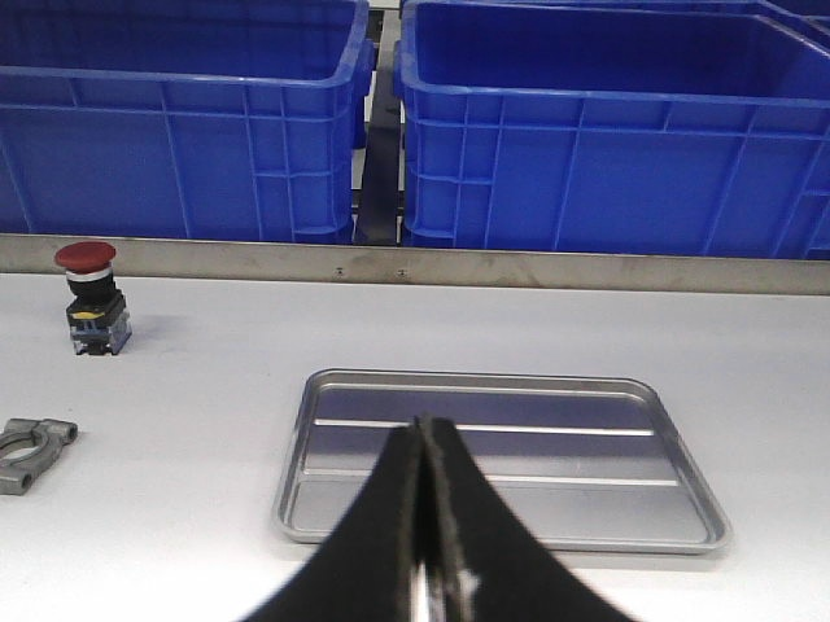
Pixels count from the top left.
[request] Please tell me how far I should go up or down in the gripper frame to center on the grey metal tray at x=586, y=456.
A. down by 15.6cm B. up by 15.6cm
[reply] A
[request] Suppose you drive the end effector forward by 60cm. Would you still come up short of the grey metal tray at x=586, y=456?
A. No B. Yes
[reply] A
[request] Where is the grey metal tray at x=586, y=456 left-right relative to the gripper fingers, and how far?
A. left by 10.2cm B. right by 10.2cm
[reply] B
